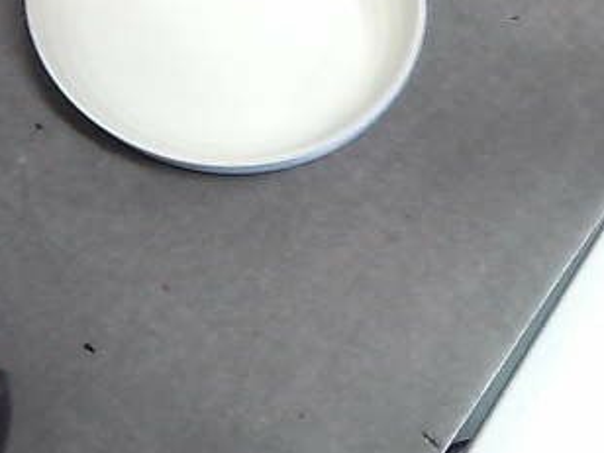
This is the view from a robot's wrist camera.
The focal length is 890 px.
The distance from the camera to the point at 167,77 is 47.3 cm.
The depth at the white plate @ 220,4 is 50.1 cm.
As far as I can tell, the point at 546,371 is 43.0 cm from the camera.
